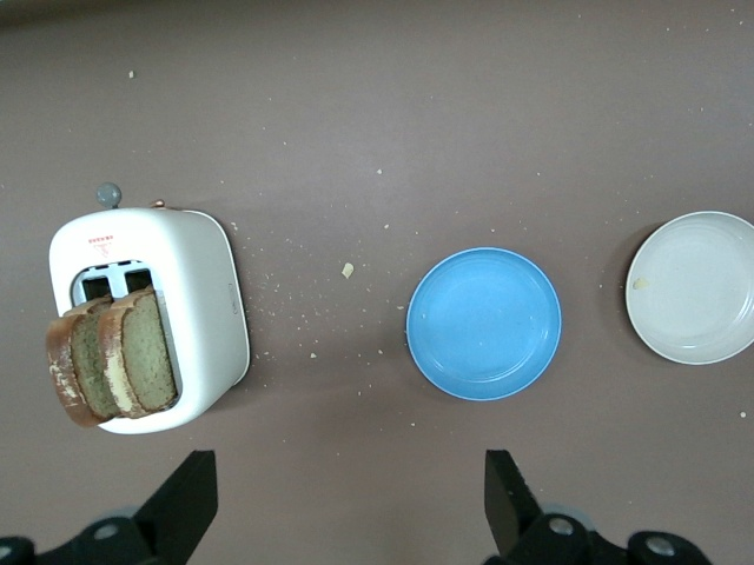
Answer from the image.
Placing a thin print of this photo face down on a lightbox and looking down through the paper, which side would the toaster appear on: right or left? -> right
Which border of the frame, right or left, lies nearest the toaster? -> left
